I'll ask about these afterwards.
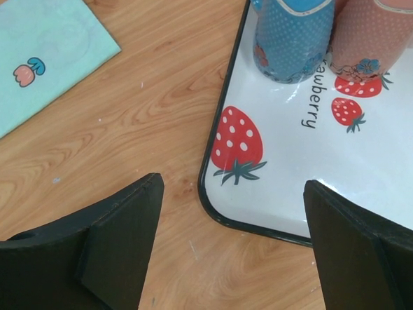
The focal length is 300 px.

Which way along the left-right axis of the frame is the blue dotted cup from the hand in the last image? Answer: right
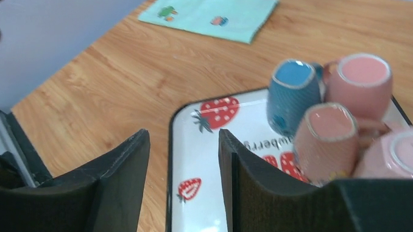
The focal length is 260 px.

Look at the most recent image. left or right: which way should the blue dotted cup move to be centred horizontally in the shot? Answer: left
